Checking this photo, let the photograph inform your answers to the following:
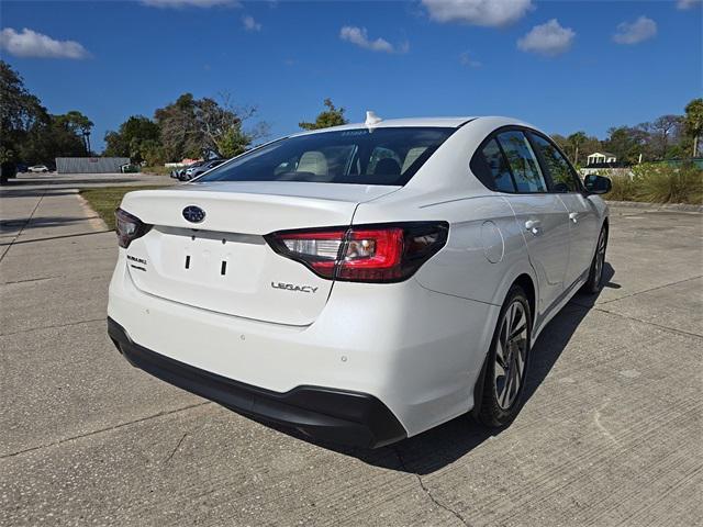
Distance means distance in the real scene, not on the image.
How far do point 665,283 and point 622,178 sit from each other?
12829 mm

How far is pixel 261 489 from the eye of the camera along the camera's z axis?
2.12m

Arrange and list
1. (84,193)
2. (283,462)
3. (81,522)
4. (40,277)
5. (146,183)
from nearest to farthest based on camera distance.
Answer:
(81,522)
(283,462)
(40,277)
(84,193)
(146,183)

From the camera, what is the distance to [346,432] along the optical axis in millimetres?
1819

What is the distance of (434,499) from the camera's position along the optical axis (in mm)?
2070

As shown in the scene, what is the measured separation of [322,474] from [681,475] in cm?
156

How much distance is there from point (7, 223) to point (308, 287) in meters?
12.5

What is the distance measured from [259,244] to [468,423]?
4.91ft

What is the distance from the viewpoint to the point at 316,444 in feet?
7.98

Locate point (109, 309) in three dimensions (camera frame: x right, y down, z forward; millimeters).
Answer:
(-1224, 230, 2584)

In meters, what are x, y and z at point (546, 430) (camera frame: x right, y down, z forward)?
(0.99, 0.85, 2.58)

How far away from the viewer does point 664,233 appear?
959cm

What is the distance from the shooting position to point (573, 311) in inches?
181

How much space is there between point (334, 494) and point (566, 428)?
128 centimetres

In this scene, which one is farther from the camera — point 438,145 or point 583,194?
point 583,194

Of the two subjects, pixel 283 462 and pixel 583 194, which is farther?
pixel 583 194

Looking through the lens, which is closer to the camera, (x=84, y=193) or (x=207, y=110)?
(x=84, y=193)

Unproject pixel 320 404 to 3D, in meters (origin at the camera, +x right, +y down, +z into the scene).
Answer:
(-0.11, 0.50, 1.82)

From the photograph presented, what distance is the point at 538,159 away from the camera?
135 inches

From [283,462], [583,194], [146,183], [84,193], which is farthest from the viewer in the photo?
[146,183]

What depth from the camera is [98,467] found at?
227 centimetres

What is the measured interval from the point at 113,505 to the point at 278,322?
1.00 meters

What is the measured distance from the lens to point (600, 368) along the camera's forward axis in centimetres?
335
